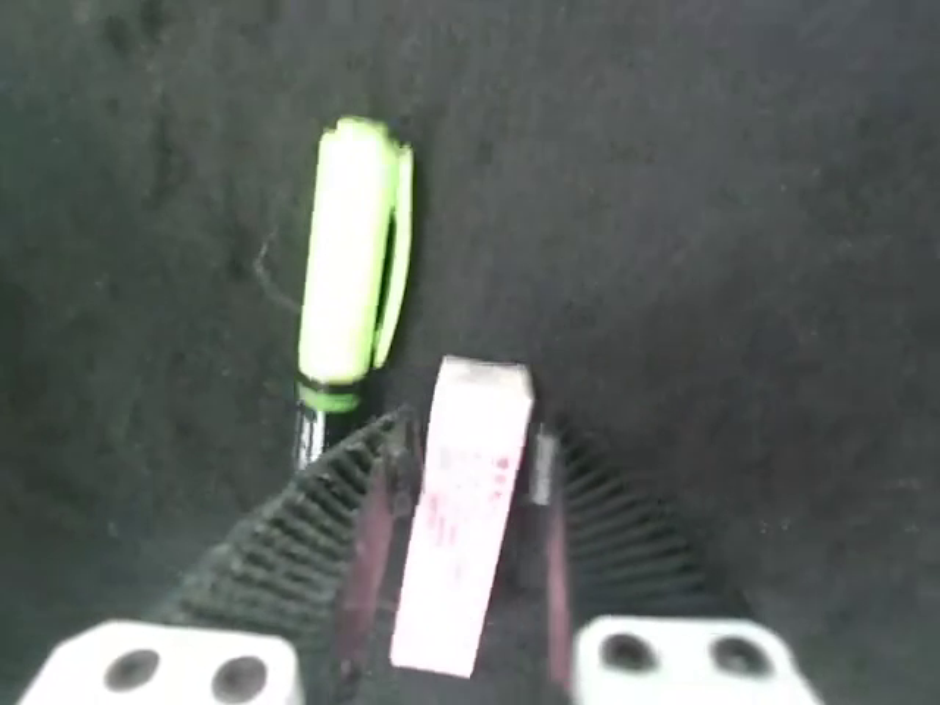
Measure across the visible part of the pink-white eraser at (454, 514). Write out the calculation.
Actual size: about 1.7 cm
Edges: (415, 508), (507, 524)
Size in pixels = sqrt((507 - 415)^2 + (524 - 508)^2) = 93 px
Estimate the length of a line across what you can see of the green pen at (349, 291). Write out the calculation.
Actual size: about 1.7 cm
Edges: (304, 286), (402, 297)
Size in pixels = sqrt((402 - 304)^2 + (297 - 286)^2) = 99 px
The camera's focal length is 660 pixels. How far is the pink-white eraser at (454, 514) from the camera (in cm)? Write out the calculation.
Depth = focal length * actual size / size in pixels = 660 * 1.7 / 93 = 12.1 cm
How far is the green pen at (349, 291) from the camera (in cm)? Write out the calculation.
Depth = focal length * actual size / size in pixels = 660 * 1.7 / 99 = 11.3 cm
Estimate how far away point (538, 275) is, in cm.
11.9
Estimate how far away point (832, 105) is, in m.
0.11
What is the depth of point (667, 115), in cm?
10.9
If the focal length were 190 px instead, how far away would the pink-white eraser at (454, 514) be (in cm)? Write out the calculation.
Depth = focal length * actual size / size in pixels = 190 * 1.7 / 93 = 3.5 cm
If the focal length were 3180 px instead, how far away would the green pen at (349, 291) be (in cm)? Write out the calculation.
Depth = focal length * actual size / size in pixels = 3180 * 1.7 / 99 = 54.6 cm
